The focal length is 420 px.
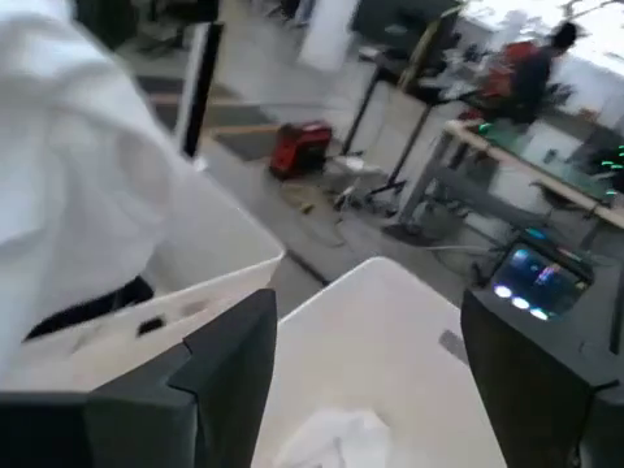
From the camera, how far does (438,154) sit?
2970 mm

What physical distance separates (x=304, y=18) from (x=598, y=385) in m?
5.787

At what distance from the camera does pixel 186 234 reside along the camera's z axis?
2.011 ft

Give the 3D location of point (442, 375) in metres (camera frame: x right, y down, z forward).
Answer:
(0.148, 0.159, 0.469)

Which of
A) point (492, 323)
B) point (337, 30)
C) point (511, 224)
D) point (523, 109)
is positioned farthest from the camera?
point (337, 30)

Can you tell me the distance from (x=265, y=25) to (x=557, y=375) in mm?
5879

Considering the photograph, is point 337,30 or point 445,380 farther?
point 337,30

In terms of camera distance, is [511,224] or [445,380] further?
[511,224]

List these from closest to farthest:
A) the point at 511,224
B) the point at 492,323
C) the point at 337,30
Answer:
the point at 492,323 → the point at 511,224 → the point at 337,30

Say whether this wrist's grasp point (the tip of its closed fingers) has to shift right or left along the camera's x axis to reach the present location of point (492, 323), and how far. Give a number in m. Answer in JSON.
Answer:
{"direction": "right", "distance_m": 0.022}

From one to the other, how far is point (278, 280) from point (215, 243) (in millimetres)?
1637

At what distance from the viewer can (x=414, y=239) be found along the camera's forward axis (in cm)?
302.3

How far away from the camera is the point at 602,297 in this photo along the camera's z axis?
3.429 metres

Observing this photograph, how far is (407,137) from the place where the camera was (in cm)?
325.2

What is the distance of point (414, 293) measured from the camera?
0.466 m

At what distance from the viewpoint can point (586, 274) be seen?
7.645 feet

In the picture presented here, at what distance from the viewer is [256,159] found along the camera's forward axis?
10.598 feet

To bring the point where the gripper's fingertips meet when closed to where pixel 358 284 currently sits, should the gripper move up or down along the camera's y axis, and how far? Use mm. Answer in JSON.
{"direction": "down", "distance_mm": 38}

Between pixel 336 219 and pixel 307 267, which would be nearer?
pixel 307 267

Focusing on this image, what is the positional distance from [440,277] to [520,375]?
9.111 feet

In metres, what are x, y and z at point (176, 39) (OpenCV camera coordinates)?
(-1.429, -2.050, 4.491)

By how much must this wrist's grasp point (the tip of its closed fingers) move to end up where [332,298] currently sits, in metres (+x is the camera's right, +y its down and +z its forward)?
(0.006, 0.048, 0.331)

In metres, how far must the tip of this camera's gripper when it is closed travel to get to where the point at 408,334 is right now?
0.400

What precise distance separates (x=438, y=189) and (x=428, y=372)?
2.784 metres

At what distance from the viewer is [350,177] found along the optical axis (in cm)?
332.6

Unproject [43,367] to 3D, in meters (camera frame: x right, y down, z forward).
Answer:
(-0.209, 0.104, 0.335)

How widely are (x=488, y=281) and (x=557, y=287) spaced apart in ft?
1.395
